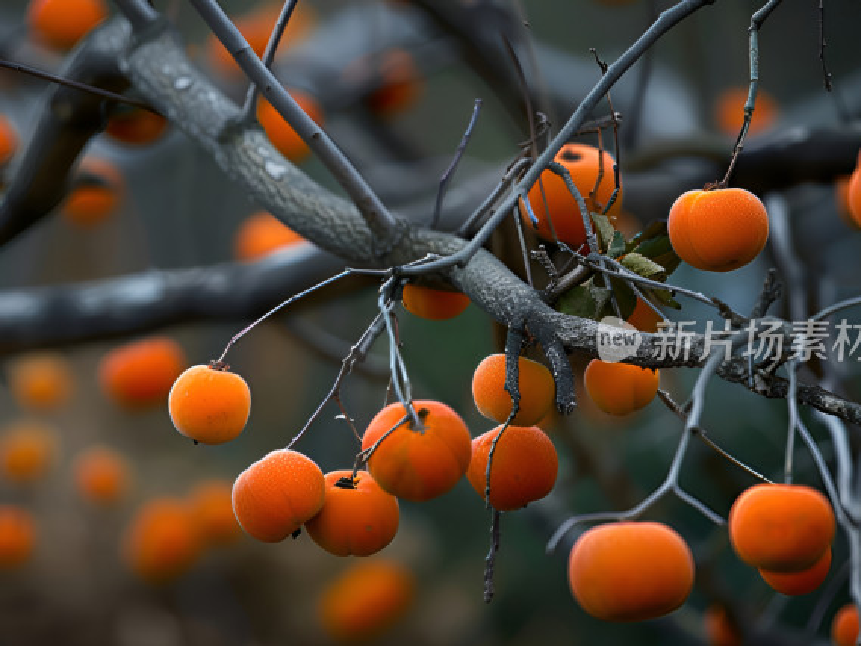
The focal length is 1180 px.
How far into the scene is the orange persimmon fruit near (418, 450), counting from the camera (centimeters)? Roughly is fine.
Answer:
64 cm
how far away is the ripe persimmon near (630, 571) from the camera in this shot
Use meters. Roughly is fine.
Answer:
0.59 m
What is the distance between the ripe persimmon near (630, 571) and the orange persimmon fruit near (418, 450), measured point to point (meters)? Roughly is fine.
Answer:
0.13 m
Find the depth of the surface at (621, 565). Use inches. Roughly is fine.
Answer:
23 in
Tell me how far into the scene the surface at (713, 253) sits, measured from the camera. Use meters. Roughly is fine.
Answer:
0.65 m
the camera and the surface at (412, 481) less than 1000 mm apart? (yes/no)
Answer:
yes
